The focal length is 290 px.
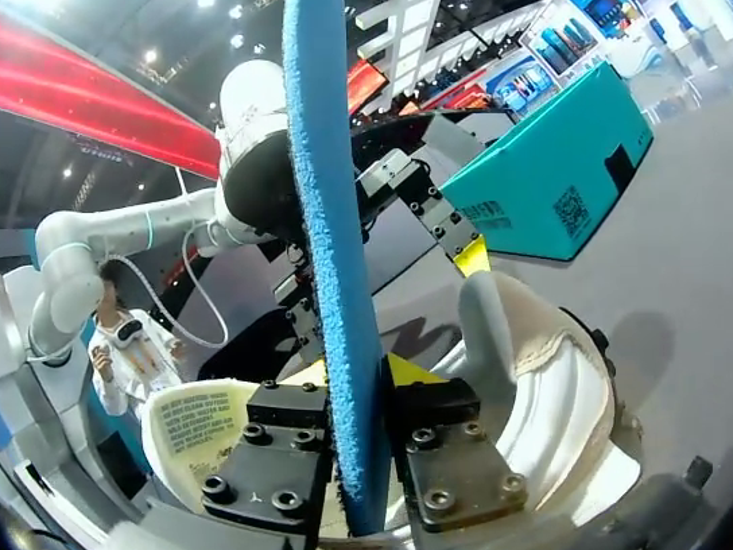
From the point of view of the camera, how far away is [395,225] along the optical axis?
100.61 inches

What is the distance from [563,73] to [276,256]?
700.7cm

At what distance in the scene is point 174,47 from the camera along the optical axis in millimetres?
3052

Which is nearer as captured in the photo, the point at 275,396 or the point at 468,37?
the point at 275,396

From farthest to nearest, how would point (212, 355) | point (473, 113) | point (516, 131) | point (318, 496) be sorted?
point (212, 355)
point (473, 113)
point (516, 131)
point (318, 496)

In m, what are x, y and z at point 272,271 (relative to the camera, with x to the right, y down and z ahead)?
(-0.871, -0.025, 2.572)

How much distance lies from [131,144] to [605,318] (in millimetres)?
6038

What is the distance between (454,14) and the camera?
16.058ft

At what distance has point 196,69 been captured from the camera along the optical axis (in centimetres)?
368.9

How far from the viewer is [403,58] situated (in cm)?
573.9

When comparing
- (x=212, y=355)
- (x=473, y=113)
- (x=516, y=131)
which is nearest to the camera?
(x=516, y=131)

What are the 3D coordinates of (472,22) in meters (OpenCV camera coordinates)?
(2.956, -6.795, 5.102)

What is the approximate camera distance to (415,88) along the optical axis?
6.107 m

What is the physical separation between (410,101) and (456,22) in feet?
9.598

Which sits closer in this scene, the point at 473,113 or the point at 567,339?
the point at 567,339

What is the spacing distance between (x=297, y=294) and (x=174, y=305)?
325.9cm

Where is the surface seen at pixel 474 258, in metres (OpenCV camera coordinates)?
(0.053, -0.008, 0.134)

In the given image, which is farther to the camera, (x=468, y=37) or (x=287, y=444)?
(x=468, y=37)

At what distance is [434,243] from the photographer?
2614 mm

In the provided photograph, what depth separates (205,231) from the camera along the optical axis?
588 mm

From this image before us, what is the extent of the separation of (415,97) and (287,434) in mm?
7646

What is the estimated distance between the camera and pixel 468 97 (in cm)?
563.1

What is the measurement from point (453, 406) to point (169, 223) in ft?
2.130
